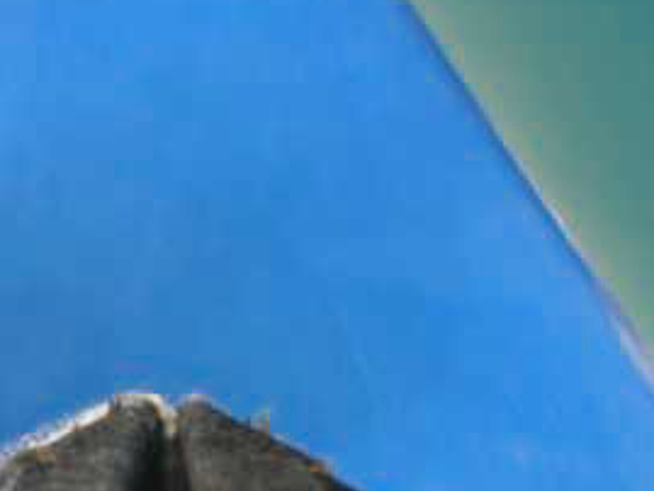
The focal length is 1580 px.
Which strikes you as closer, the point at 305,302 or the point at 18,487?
the point at 18,487

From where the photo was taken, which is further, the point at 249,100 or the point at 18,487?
the point at 249,100

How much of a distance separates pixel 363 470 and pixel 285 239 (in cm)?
5.0

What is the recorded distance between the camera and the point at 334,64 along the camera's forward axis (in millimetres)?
339

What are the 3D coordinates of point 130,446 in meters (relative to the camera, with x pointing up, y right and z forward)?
(-0.017, -0.017, 0.134)

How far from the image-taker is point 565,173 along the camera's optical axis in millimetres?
333

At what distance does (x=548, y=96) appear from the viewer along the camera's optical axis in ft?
1.118

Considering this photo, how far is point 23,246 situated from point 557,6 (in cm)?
12.7

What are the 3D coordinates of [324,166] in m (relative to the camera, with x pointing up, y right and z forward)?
(0.016, -0.001, 0.328)

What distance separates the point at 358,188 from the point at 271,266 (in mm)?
25

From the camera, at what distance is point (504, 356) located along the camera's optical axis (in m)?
0.313

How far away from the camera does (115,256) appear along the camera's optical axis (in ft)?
1.031

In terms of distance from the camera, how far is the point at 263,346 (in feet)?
1.014

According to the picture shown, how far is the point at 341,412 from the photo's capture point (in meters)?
0.305

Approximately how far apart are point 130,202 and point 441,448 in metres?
0.080

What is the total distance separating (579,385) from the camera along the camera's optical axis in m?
0.312

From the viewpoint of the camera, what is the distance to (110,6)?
1.112 ft

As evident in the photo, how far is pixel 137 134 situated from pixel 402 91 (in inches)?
2.22

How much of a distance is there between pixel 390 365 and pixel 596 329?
42 mm

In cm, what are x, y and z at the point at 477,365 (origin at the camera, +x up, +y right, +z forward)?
(-2.4, 2.9, 31.2)
